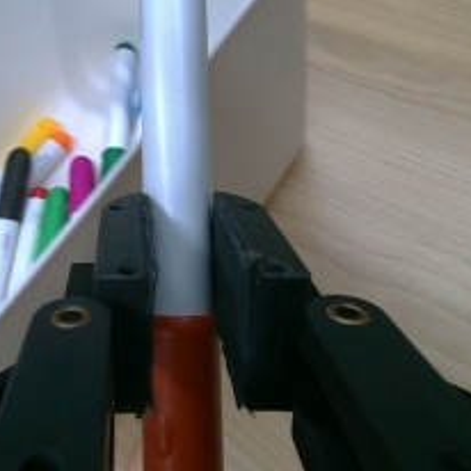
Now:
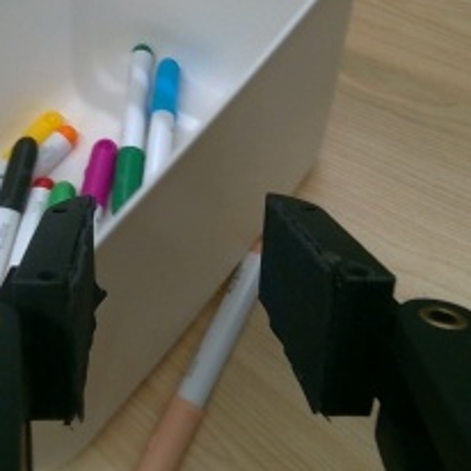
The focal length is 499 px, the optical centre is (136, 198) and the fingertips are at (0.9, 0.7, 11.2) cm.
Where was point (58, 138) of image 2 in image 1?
[51, 144]
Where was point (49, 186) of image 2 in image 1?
[43, 195]
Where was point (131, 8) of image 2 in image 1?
[110, 8]
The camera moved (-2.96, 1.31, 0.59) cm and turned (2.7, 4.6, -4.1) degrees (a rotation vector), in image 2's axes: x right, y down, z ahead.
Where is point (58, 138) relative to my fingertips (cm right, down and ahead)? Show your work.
Match in image 1: (51, 144)
Lens distortion: small
Corrected for the turn = (51, 144) rotated by (-2.7, -4.6, 4.1) degrees = (13, 160)
Disparity in x = 13 - 58 = -45 px
Pixels from centre = 13 - 136 = -123 px
Depth = (focal length * move right - pixels from centre * move ahead) / disparity = (499 * (-2.96) - (-123) * 0.59) / (-45) = (-1477.04 - (-72.57)) / (-45) = -1404.47 / (-45) = 31.2 cm
Right of the camera = (x - centre x) * depth / focal length = (58 - 136) * 31.2 / 499 = -4.9 cm
Down from the camera = (y - centre y) * depth / focal length = (138 - 198) * 31.2 / 499 = -3.8 cm
From the fingertips = (right, down, depth) - fingertips = (-4.9, -3.8, 31.2) - (0.9, 0.7, 11.2) = (-5.8, -4.5, 20.0) cm
Between the fingers? no
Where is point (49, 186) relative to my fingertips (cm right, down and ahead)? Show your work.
Match in image 1: (43, 195)
Lens distortion: small
Corrected for the turn = (43, 195) rotated by (-2.7, -4.6, 4.1) degrees = (0, 210)
Disparity in x = 0 - 49 = -49 px
Pixels from centre = 0 - 136 = -136 px
Depth = (focal length * move right - pixels from centre * move ahead) / disparity = (499 * (-2.96) - (-136) * 0.59) / (-49) = (-1477.04 - (-80.24)) / (-49) = -1396.8 / (-49) = 28.5 cm
Right of the camera = (x - centre x) * depth / focal length = (49 - 136) * 28.5 / 499 = -5.0 cm
Down from the camera = (y - centre y) * depth / focal length = (186 - 198) * 28.5 / 499 = -0.7 cm
From the fingertips = (right, down, depth) - fingertips = (-5.0, -0.7, 28.5) - (0.9, 0.7, 11.2) = (-5.9, -1.4, 17.3) cm
Between the fingers? no
